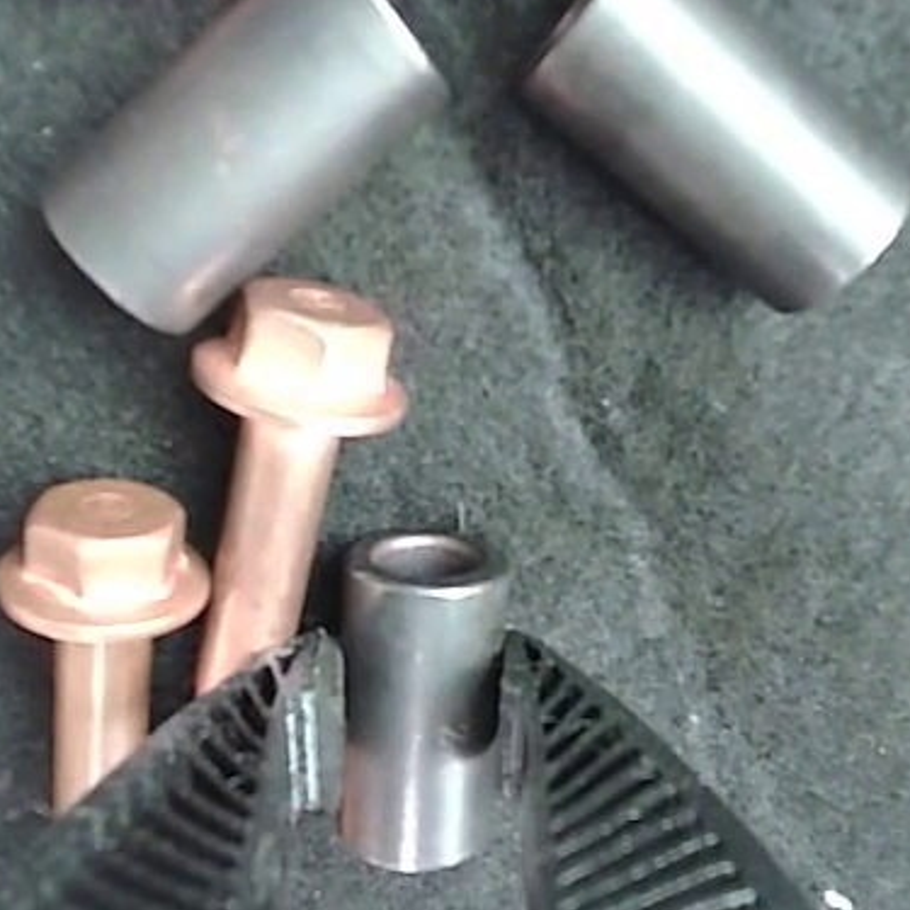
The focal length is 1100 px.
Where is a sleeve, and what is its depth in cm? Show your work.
Position in the image: (428, 719)
Edge pixels: (410, 872), (430, 533)
Apparent span = sqrt((430 - 410)^2 + (872 - 533)^2) = 340 px
Actual span: about 3.9 cm
Distance = focal length * actual span / apparent span = 1100 * 3.9 / 340 = 12.6 cm
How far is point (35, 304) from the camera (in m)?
0.120
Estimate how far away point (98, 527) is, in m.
0.122
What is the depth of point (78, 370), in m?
0.123
